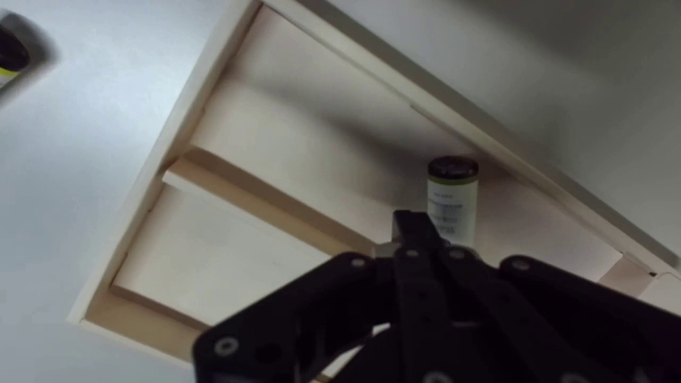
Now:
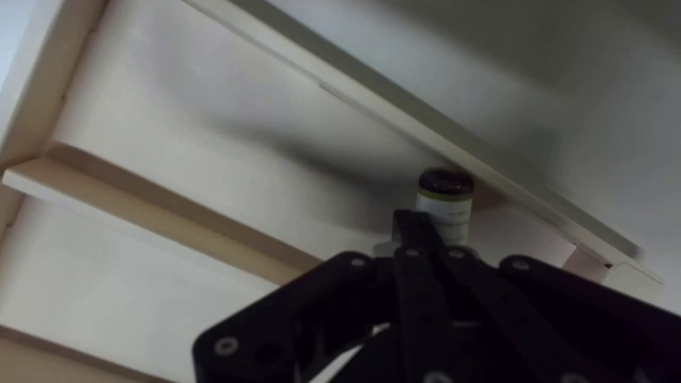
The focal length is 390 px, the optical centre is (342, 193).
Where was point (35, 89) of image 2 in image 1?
[191, 106]
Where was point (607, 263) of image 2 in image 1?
[651, 271]
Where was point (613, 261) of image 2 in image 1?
[657, 270]
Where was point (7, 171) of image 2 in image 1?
[166, 171]
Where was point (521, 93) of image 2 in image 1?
[583, 117]
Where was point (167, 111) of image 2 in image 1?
[283, 124]
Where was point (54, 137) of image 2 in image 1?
[192, 142]
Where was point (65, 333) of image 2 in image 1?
[182, 301]
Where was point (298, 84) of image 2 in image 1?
[392, 105]
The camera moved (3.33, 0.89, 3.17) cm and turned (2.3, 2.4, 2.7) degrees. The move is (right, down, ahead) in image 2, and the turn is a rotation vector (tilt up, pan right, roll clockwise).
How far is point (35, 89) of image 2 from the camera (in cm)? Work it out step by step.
In image 1: (191, 106)
Lens distortion: small
With the camera's turn undone = (191, 106) rotated by (-2.3, -2.4, -2.7) degrees = (170, 129)
Disparity in x = 170 - 35 = 135 px
Pixels from centre = 170 - 342 = -172 px
Depth = (focal length · move right - pixels from centre · move ahead) / disparity = (390 · 3.33 - (-172) · 3.17) / 135 = (1298.7 - (-545.24)) / 135 = 1843.94 / 135 = 13.7 cm
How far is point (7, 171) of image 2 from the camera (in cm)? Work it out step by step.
In image 1: (166, 171)
Lens distortion: small
With the camera's turn undone = (166, 171) rotated by (-2.3, -2.4, -2.7) degrees = (146, 195)
Disparity in x = 146 - 7 = 139 px
Pixels from centre = 146 - 342 = -196 px
Depth = (focal length · move right - pixels from centre · move ahead) / disparity = (390 · 3.33 - (-196) · 3.17) / 139 = (1298.7 - (-621.32)) / 139 = 1920.02 / 139 = 13.8 cm
